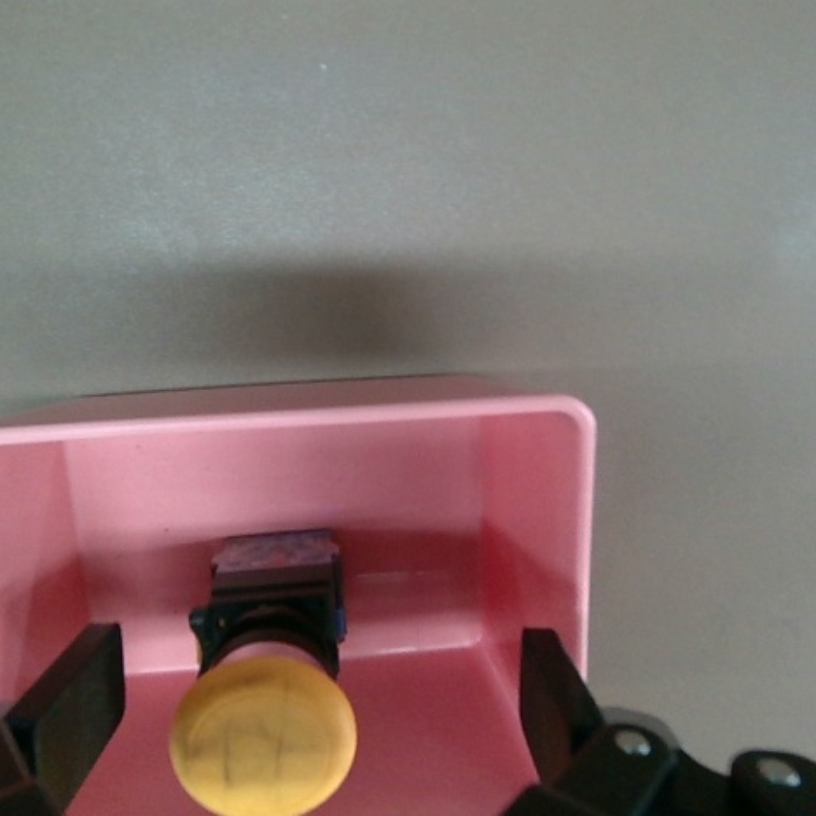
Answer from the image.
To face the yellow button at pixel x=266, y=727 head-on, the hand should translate 0.011 m left and 0.004 m down.
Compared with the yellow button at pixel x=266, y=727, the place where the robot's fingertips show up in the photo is higher.
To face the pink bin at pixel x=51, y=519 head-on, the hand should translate 0.080 m left and 0.023 m up.
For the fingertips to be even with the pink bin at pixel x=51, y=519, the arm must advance 0.029 m.
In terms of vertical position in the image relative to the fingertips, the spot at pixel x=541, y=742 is further down.
